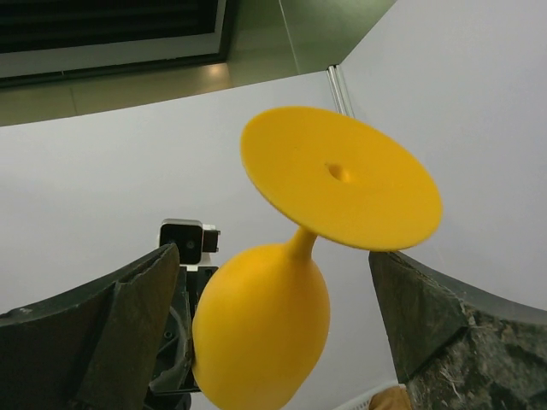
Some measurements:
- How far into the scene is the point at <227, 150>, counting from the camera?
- 81.4 centimetres.
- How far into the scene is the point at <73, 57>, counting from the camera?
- 204.9 centimetres.
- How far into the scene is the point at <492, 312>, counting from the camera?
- 7.2 centimetres.
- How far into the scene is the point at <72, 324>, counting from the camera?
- 7.2 centimetres.
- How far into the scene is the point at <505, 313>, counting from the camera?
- 7.2 centimetres.
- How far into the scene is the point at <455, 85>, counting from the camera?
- 55.9 centimetres.
